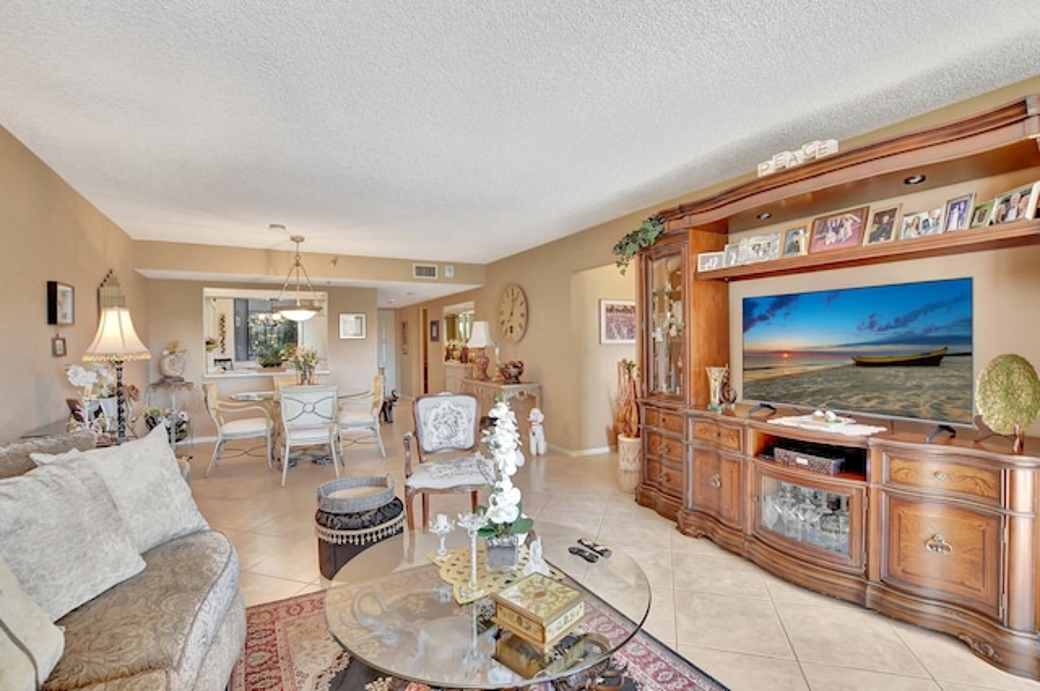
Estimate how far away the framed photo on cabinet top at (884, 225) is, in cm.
242.4
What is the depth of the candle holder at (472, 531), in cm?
179.3
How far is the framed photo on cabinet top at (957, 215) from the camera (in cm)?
216.6
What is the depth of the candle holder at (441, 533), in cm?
197.2
